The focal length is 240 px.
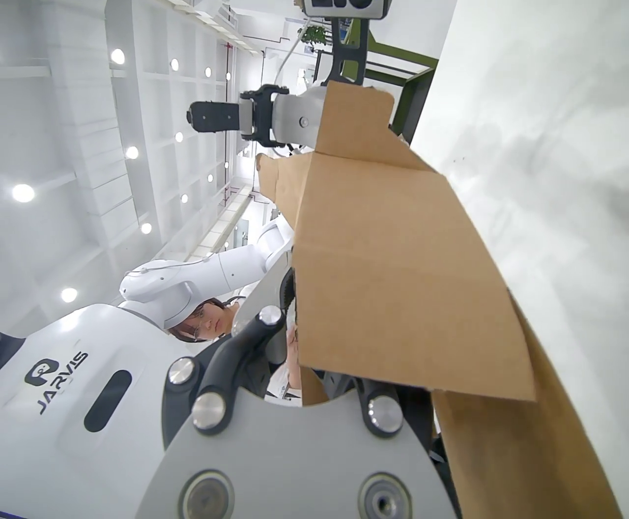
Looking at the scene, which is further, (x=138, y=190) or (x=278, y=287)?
(x=138, y=190)

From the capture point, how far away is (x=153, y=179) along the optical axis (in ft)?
13.865

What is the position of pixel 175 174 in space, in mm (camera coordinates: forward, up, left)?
(4717, 1438, 2859)

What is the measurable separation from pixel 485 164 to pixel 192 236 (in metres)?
6.081

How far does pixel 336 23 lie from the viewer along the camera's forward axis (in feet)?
0.611

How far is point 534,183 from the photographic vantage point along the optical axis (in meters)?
0.243

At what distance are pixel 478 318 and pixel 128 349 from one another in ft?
1.260

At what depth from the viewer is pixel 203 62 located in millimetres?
4682

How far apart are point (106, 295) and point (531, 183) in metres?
5.214

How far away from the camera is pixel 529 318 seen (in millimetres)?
231

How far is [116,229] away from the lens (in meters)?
3.732

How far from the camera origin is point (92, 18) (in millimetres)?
2638

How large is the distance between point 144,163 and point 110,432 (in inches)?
191.66

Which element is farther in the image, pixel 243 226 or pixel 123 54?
pixel 243 226

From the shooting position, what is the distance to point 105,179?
341.1 centimetres

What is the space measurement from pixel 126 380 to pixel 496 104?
1.961 feet

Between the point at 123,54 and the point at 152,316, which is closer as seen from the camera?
the point at 152,316

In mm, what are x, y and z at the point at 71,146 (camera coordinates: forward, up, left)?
(2939, 1336, 3359)

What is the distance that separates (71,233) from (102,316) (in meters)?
4.379

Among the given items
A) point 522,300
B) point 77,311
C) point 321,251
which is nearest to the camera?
point 321,251

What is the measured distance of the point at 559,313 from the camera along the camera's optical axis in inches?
7.95

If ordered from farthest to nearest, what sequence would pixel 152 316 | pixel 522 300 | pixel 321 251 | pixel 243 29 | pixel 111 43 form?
pixel 243 29, pixel 111 43, pixel 152 316, pixel 522 300, pixel 321 251

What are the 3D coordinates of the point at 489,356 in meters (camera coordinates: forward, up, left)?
(0.065, -0.033, -0.051)
